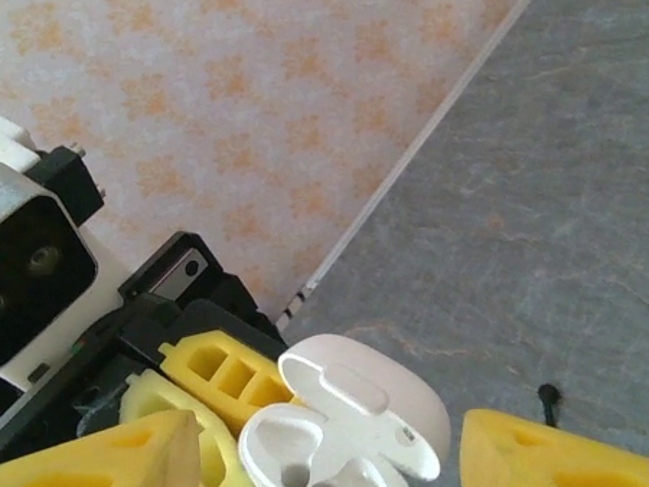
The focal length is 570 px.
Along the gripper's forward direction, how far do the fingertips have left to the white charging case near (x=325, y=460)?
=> About 2.3 cm along the axis.
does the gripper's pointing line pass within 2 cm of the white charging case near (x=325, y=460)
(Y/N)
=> N
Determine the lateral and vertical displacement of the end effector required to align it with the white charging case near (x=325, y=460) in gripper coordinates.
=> Shift 0.1 cm left and 3.1 cm down.
